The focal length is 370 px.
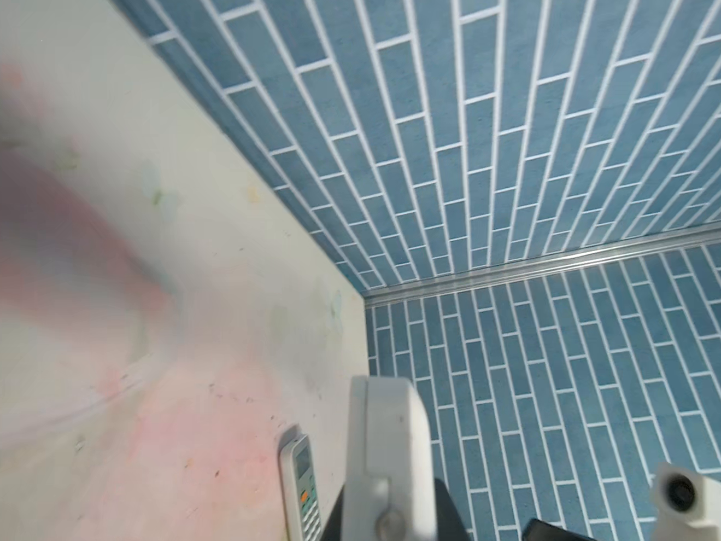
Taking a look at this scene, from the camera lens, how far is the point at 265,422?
38.0cm

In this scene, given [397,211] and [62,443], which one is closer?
[62,443]

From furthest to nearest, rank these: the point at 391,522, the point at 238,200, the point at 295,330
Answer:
the point at 295,330, the point at 238,200, the point at 391,522

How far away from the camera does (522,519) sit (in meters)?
0.660

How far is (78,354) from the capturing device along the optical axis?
0.218 m

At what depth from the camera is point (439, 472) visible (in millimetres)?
735

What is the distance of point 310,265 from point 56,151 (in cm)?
36.1

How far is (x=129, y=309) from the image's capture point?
25.6 cm

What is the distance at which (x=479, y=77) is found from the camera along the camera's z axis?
39.6 centimetres

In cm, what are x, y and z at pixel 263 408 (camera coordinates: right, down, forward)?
(-9.7, 13.3, 38.1)

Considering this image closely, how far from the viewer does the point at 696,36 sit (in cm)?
35.9

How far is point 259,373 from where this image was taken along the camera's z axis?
15.21 inches

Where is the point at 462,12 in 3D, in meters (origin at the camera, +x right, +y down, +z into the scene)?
(0.095, -0.219, 0.337)

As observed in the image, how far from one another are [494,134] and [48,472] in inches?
19.69

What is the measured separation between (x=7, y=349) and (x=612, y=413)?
0.851 metres

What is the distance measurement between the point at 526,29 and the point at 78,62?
366 mm

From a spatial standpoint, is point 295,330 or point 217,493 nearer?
point 217,493

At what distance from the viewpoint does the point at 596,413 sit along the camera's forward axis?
0.681 meters

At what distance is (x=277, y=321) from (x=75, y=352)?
237 millimetres

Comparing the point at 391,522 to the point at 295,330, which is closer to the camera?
the point at 391,522

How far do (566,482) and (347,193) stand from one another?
64.4cm

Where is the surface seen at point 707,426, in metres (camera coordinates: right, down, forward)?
(0.642, 0.269, 0.617)

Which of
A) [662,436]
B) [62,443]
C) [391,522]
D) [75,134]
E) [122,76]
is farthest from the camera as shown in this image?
[662,436]
